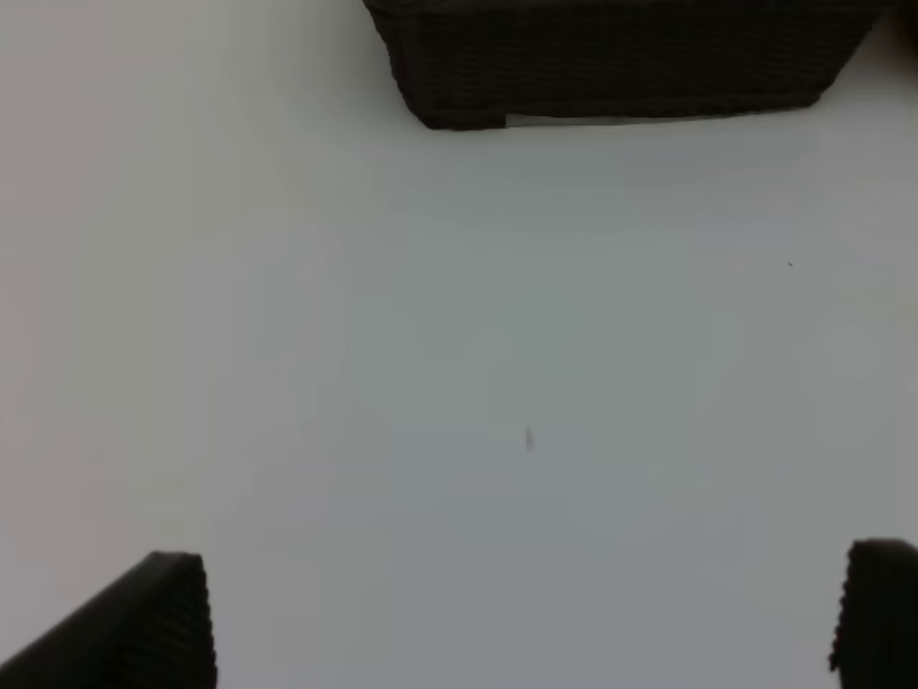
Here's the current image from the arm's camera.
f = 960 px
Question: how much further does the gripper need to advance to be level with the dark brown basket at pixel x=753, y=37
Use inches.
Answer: Around 16.5 inches.

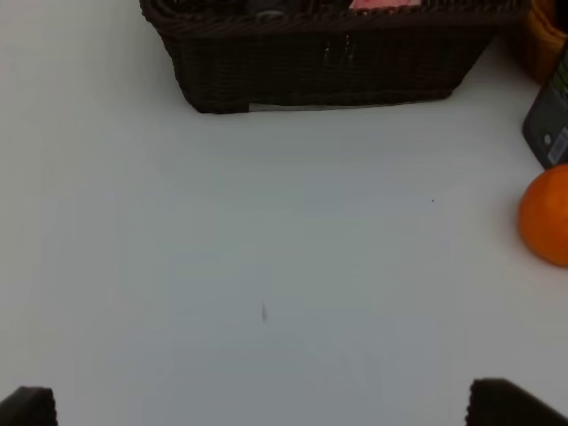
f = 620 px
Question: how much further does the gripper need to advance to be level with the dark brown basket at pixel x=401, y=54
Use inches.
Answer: Around 16.5 inches.

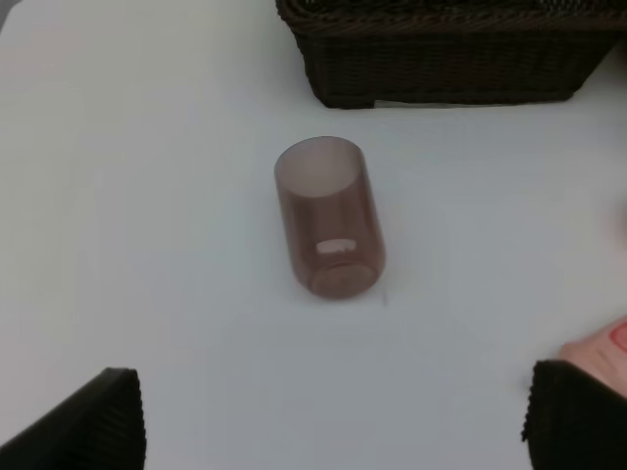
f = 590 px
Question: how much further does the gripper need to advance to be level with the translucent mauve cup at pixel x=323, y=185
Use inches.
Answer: Around 11.4 inches.

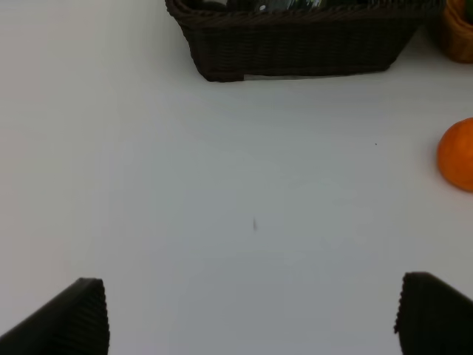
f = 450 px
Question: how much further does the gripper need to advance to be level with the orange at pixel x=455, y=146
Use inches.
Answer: Around 12.6 inches.

